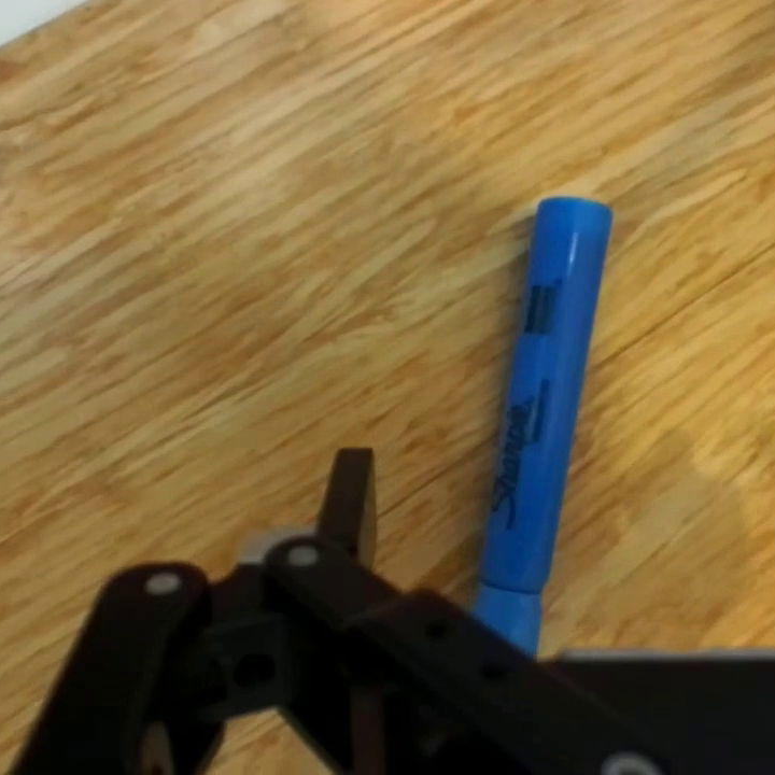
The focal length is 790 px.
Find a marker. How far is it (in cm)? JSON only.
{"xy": [546, 408], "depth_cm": 17.9}
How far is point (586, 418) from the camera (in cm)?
19.8
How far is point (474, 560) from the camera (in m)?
0.193
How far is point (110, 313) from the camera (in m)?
0.179
